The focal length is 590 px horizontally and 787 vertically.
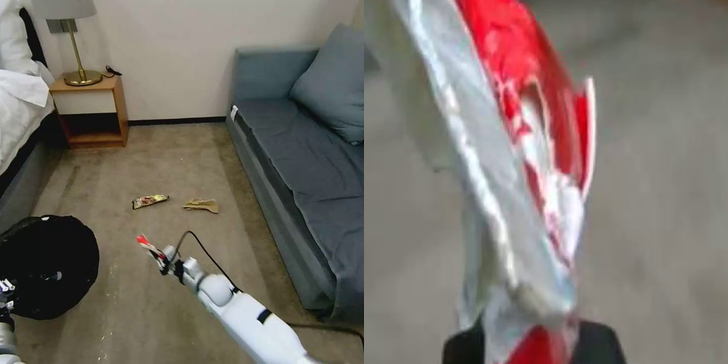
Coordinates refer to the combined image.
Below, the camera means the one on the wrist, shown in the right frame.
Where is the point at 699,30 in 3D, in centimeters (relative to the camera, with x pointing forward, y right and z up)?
(97.8, 23.7, 17.7)

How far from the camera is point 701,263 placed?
54.3 cm

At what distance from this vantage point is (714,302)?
503 millimetres

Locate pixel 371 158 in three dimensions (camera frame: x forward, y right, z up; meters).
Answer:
(0.622, -0.189, 0.019)

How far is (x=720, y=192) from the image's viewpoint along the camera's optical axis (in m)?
0.636

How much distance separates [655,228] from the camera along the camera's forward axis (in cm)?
57.8

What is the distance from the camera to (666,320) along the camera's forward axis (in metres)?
0.483

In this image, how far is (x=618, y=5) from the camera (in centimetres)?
103.8

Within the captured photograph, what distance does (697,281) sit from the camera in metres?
0.523

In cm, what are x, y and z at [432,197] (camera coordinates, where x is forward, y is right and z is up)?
(58.0, -11.5, -1.2)

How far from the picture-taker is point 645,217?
59.0 centimetres

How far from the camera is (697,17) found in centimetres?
102.3
